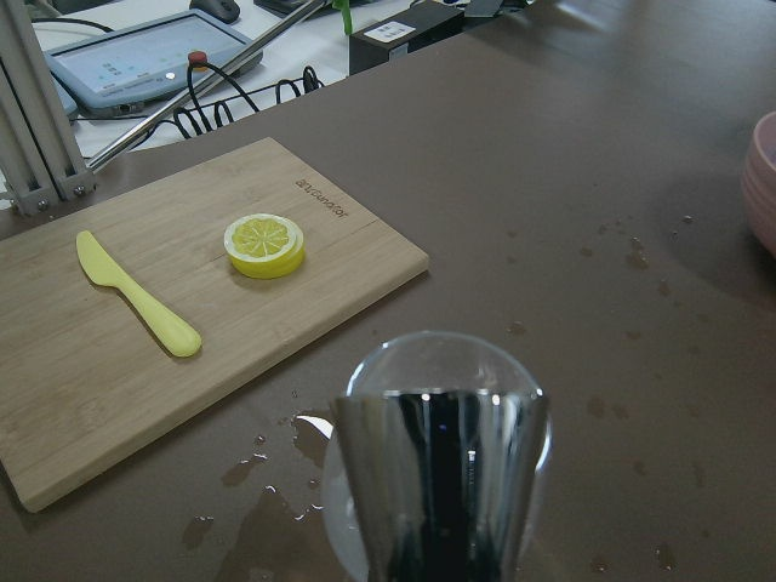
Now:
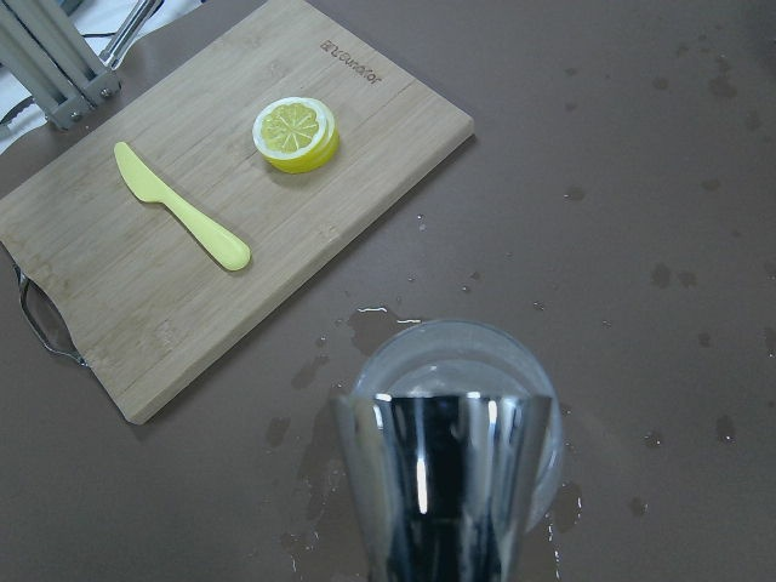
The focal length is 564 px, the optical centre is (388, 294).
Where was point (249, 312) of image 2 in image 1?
[188, 399]
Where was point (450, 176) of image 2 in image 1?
[404, 301]
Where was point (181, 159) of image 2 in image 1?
[144, 253]
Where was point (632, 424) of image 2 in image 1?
[577, 547]
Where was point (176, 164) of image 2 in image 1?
[138, 256]
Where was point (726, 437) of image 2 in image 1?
[668, 565]
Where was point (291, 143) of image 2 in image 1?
[260, 250]
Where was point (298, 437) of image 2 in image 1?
[220, 540]
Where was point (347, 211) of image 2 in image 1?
[304, 316]
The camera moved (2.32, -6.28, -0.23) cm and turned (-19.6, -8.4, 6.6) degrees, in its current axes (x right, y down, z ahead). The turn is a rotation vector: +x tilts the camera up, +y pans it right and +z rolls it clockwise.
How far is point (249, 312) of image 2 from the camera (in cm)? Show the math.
In image 1: (188, 399)
Lens distortion: small
Without the rotation = (188, 399) rotated by (19.6, 8.4, -6.6) degrees = (281, 221)
Parallax in y = 221 − 312 = -91 px
Pixels from centre = 221 − 294 = -73 px
Depth = (focal length × move down − pixels from centre × move ahead) ÷ parallax = (564 × (-6.28) − (-73) × (-0.23)) ÷ (-91) = (-3541.92 − 16.79) ÷ (-91) = -3558.71 ÷ (-91) = 39.1 cm
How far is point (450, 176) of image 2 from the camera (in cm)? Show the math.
In image 1: (404, 301)
Lens distortion: small
Without the rotation = (404, 301) rotated by (19.6, 8.4, -6.6) degrees = (481, 92)
Parallax in y = 92 − 176 = -84 px
Pixels from centre = 92 − 294 = -202 px
Depth = (focal length × move down − pixels from centre × move ahead) ÷ parallax = (564 × (-6.28) − (-202) × (-0.23)) ÷ (-84) = (-3541.92 − 46.46) ÷ (-84) = -3588.38 ÷ (-84) = 42.7 cm
